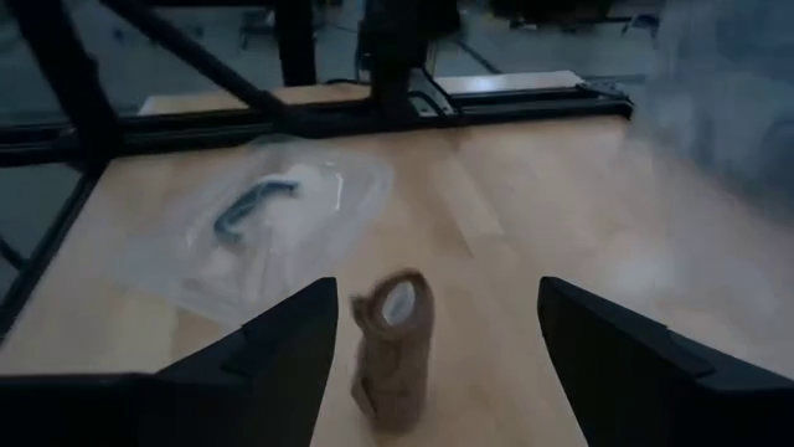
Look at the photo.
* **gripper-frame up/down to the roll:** 7 cm down.
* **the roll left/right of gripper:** Left.
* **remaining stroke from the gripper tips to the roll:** 7 cm.
